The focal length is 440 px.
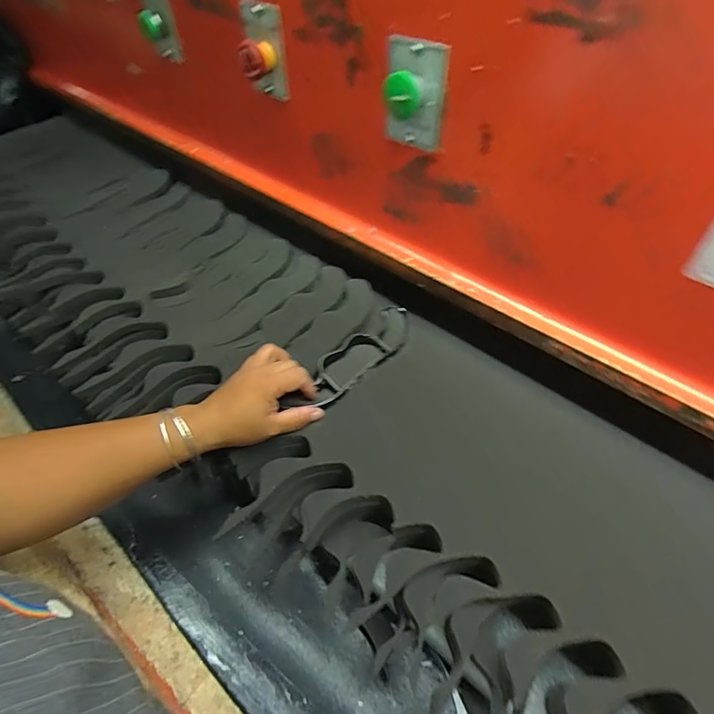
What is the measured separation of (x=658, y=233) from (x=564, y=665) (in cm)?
37.7

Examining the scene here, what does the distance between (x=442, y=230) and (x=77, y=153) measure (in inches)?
25.50

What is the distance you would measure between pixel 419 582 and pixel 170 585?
25.2 cm

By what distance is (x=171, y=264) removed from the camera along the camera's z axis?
63.3 cm

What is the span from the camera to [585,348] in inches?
17.17

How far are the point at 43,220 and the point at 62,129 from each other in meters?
0.24

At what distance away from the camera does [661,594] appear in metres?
0.41

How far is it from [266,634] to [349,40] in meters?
0.58

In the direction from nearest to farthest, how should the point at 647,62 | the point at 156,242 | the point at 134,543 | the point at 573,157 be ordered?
the point at 647,62
the point at 573,157
the point at 134,543
the point at 156,242

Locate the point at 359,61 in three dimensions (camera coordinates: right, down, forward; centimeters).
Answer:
(0.3, -29.7, 44.5)

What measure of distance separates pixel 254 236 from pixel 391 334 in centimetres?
28.1

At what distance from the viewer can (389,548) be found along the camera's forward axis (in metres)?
0.41

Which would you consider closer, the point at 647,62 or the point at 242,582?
the point at 647,62

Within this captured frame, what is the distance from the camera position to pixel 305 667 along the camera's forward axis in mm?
413

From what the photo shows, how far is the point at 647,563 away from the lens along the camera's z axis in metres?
0.42

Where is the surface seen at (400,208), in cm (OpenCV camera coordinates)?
(5.1, -17.3, 51.7)

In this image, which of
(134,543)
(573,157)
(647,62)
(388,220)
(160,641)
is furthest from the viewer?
(388,220)

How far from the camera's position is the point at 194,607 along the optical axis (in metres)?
0.44

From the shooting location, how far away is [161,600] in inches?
17.27

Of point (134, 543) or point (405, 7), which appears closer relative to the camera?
point (405, 7)

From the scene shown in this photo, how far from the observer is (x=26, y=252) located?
64.0cm

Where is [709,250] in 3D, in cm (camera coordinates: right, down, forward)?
(26.8, -8.1, 33.7)

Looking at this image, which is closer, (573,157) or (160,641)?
(573,157)
